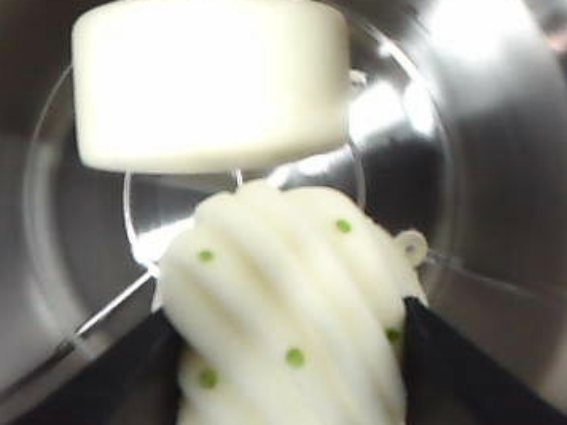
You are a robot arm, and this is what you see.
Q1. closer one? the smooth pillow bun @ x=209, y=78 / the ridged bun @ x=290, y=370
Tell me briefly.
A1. That's the ridged bun.

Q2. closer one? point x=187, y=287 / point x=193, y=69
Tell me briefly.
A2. That's point x=187, y=287.

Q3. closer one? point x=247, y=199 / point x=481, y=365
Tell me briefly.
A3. That's point x=481, y=365.

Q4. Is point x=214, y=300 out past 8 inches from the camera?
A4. no

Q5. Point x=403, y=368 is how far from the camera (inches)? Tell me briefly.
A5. I'd say 4.5 inches.

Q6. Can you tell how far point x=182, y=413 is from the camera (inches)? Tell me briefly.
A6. 4.6 inches from the camera.

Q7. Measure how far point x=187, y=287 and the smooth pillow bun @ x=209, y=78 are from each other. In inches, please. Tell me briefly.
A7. They're about 1.7 inches apart.

